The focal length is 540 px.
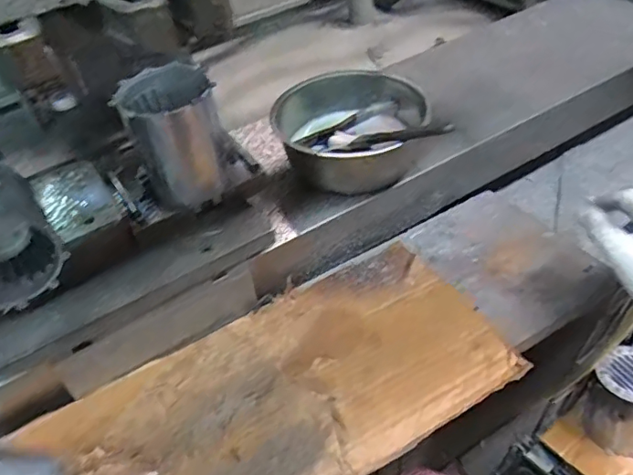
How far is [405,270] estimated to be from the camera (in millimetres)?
607

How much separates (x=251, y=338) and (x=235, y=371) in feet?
0.14

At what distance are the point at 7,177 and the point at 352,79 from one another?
1.354 feet

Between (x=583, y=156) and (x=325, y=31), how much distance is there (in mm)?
610

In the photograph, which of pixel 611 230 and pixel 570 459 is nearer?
pixel 611 230

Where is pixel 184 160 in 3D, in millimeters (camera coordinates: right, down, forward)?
(-131, -77, 534)

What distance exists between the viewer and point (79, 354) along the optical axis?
0.51 m

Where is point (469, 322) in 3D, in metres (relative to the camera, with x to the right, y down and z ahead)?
(0.156, 0.087, 0.552)

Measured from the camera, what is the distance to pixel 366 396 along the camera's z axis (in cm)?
50.5

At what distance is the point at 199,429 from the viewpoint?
0.50 m

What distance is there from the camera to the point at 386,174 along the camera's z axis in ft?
2.03

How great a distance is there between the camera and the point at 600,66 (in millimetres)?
1029

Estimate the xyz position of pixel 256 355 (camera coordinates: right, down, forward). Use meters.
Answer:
(-0.062, 0.122, 0.552)

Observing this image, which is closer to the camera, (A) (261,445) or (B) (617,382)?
(A) (261,445)

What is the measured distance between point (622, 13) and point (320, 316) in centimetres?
75.4

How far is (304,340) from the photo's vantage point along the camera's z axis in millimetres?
561

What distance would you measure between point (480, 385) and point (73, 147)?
0.88 metres

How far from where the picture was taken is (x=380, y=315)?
0.57 meters

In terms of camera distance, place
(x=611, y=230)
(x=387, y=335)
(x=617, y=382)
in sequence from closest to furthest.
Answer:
(x=611, y=230), (x=387, y=335), (x=617, y=382)

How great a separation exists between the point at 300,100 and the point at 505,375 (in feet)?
1.34

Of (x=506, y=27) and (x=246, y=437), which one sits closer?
(x=246, y=437)

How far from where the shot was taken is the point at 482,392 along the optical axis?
495 millimetres

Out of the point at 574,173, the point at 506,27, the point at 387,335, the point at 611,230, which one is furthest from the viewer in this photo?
the point at 506,27
